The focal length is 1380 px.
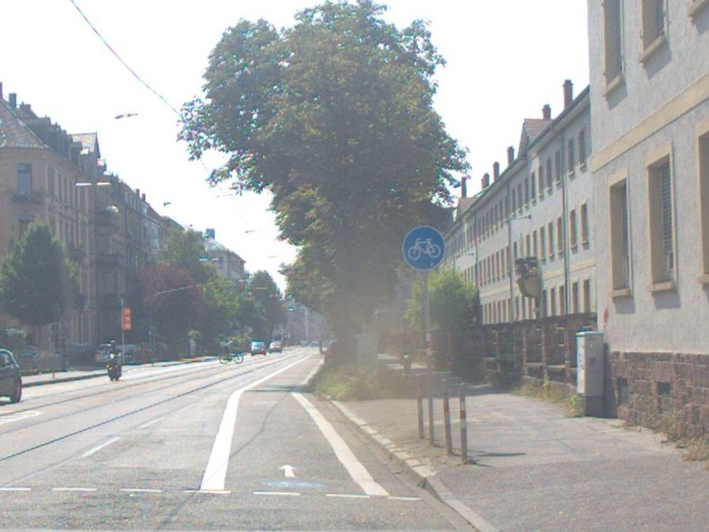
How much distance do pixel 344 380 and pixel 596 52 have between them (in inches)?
565

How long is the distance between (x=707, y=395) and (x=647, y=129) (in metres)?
4.25

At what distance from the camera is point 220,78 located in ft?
160

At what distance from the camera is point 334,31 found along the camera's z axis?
46636 millimetres

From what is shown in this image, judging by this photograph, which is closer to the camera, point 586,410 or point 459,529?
point 459,529

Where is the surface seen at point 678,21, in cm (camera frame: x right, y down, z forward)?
(396, -285, 1758)

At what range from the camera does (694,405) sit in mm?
17361

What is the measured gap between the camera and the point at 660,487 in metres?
13.2

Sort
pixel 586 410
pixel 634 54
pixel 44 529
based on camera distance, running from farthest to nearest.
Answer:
pixel 586 410 > pixel 634 54 > pixel 44 529

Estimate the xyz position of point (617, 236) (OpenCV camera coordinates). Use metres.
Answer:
(4.08, -0.43, 22.04)

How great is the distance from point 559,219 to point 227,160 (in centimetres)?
1908

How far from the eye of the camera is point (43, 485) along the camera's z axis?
14820mm

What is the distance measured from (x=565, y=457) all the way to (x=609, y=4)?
8.76 meters

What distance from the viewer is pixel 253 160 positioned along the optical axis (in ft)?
176

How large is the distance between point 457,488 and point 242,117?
119 feet

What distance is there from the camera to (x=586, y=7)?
2355cm

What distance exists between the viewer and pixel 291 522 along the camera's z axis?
1205 cm

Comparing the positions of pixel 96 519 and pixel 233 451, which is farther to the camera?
pixel 233 451

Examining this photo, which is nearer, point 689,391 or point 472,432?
point 689,391

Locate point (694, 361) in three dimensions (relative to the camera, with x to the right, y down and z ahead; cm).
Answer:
(411, 111, 1721)

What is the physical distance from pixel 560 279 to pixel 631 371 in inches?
1760

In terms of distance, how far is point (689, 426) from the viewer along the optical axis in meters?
17.3

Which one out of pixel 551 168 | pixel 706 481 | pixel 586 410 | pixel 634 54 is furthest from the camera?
pixel 551 168
